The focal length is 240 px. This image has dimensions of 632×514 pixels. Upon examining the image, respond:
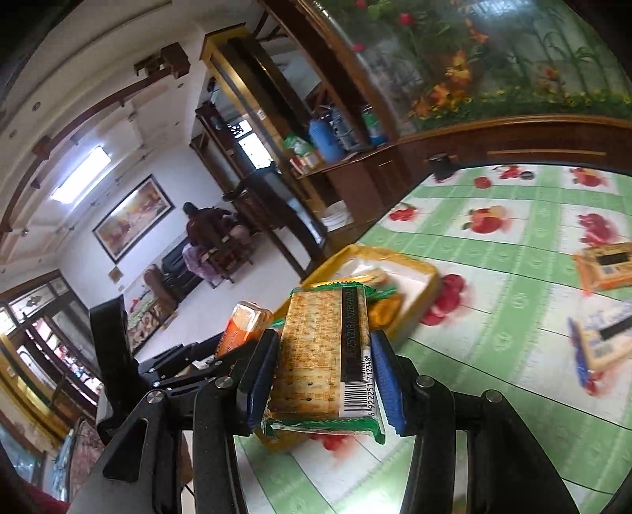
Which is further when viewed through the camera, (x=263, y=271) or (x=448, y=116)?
(x=263, y=271)

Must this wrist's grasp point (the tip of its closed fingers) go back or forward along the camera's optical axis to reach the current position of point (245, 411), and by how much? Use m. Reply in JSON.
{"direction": "back", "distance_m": 0.066}

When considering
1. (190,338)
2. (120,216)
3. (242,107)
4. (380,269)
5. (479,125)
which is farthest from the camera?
(120,216)

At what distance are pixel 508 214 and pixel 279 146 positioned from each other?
2151mm

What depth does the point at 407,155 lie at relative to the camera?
1303mm

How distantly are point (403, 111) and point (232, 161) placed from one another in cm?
310.7

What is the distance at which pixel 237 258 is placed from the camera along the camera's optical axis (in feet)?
11.24

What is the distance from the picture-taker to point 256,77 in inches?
66.59

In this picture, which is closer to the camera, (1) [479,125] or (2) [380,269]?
(2) [380,269]

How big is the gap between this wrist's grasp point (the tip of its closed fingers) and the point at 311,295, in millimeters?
26

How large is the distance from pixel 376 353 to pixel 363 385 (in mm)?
14

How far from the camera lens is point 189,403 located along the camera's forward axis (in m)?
0.06

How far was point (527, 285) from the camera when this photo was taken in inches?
8.30

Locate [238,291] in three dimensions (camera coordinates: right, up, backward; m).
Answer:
(-0.977, -0.238, -2.745)

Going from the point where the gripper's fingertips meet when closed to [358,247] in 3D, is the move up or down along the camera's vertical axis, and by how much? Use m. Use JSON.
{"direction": "up", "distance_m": 0.076}

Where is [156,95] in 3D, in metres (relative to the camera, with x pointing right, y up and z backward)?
(-2.231, 2.365, -2.047)

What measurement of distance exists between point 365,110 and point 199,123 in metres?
3.71

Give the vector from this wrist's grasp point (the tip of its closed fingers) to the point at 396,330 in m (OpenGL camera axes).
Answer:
(0.079, -0.027, -0.115)

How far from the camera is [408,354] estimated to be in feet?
0.82

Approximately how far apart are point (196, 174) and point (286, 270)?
3.43 meters

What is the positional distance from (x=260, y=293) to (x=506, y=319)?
2.32m

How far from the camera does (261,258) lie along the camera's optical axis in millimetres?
3195

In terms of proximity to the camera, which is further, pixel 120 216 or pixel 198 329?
pixel 120 216

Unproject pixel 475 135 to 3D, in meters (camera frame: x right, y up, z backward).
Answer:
(0.754, 0.665, -0.877)

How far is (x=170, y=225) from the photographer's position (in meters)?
4.15

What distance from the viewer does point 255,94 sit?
1.74m

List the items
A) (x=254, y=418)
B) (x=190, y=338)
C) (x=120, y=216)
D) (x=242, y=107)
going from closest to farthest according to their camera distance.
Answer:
(x=254, y=418) → (x=242, y=107) → (x=190, y=338) → (x=120, y=216)
